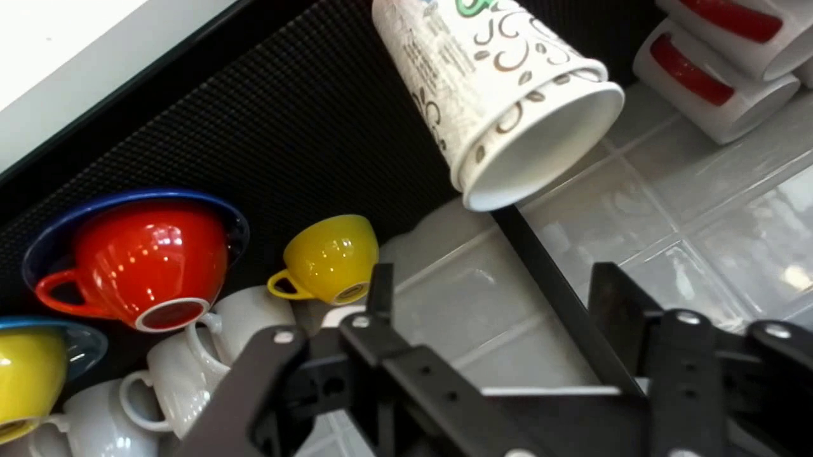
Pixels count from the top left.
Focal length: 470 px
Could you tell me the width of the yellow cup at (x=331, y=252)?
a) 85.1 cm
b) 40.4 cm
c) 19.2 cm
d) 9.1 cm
d

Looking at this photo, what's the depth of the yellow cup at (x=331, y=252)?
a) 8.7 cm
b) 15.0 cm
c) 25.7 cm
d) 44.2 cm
d

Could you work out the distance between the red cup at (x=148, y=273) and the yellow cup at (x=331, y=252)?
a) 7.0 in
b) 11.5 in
a

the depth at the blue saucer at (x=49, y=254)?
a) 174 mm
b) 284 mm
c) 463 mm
b

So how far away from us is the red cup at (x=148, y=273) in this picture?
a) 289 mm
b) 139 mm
a

